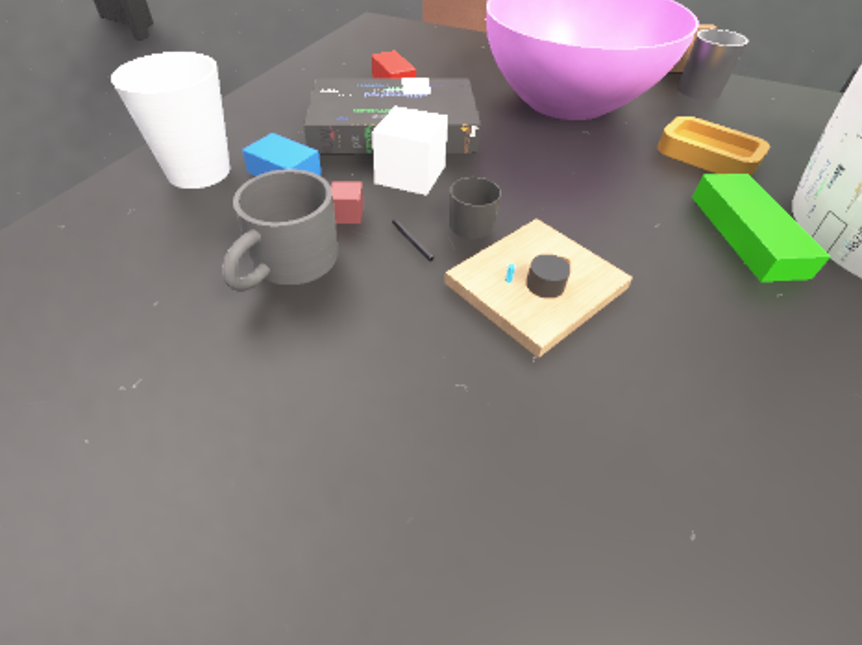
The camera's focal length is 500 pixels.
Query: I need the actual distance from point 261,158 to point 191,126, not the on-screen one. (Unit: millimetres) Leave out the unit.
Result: 64
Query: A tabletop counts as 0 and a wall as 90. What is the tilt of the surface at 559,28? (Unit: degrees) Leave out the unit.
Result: 60
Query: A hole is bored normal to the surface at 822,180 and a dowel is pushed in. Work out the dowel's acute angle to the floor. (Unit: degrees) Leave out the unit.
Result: 7
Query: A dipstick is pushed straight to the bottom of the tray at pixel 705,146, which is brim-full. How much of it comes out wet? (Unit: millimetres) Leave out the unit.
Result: 11
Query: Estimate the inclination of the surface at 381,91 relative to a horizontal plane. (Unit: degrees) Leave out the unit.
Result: 0
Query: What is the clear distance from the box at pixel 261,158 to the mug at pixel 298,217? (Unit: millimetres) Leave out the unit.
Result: 54
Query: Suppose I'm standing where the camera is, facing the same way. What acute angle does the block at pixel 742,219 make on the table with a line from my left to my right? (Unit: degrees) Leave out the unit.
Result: 83
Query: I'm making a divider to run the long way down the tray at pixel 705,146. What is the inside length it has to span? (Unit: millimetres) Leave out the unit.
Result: 76
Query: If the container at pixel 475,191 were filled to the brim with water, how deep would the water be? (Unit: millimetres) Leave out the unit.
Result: 29
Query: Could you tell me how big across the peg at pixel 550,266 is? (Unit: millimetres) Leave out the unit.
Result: 29
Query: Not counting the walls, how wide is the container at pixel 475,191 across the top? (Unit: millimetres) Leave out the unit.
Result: 40
